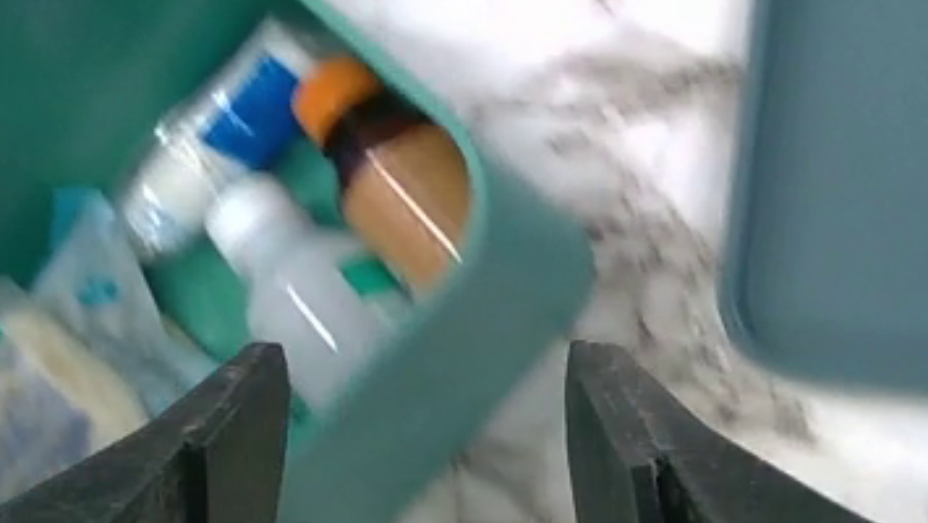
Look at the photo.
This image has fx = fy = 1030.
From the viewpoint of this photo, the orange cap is 31.2 cm away.
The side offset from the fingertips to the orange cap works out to 3.0 cm to the left.
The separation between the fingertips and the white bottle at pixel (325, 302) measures 14.9 cm.
